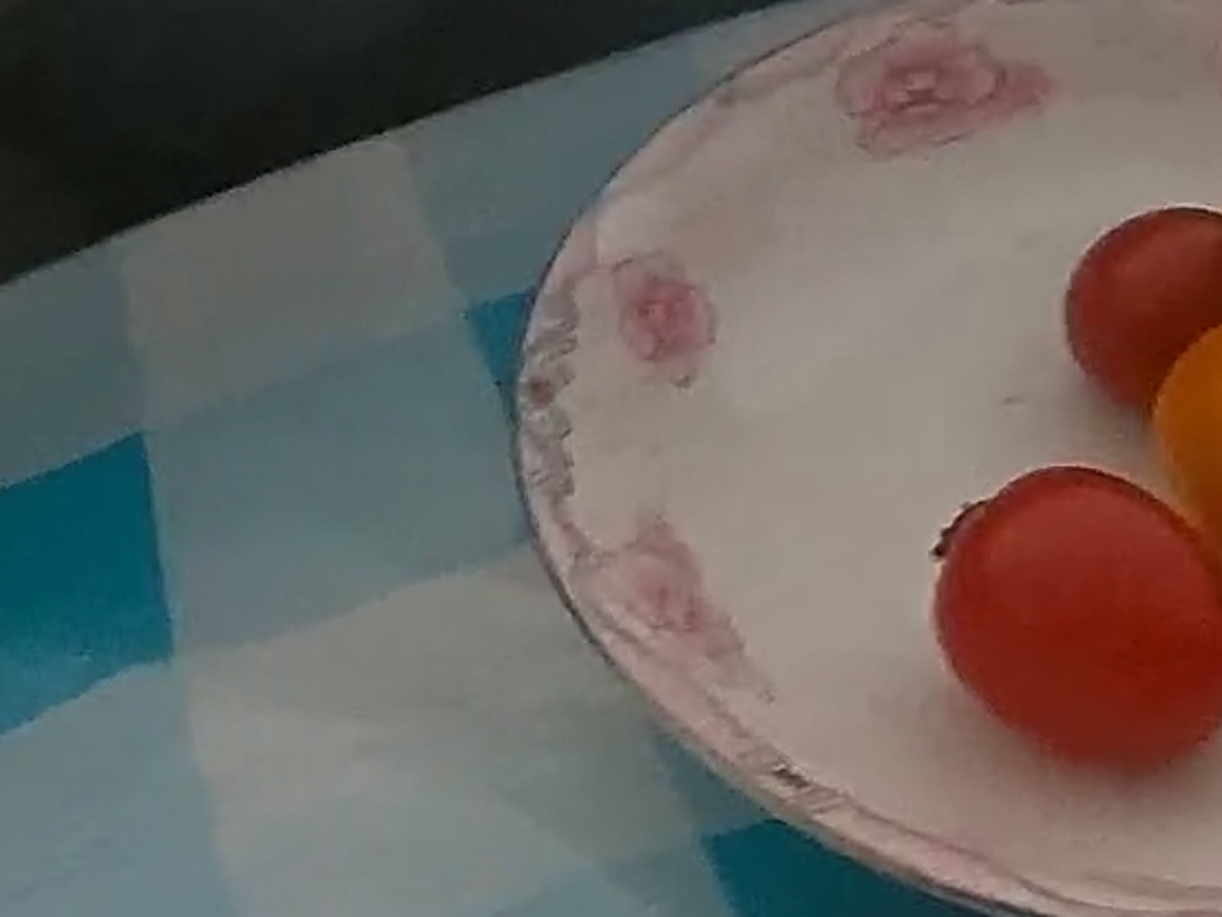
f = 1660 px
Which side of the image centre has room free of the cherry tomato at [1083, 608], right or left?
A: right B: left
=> B
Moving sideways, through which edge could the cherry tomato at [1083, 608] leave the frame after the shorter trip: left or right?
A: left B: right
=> B
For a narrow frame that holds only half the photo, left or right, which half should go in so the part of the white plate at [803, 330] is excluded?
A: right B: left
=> B
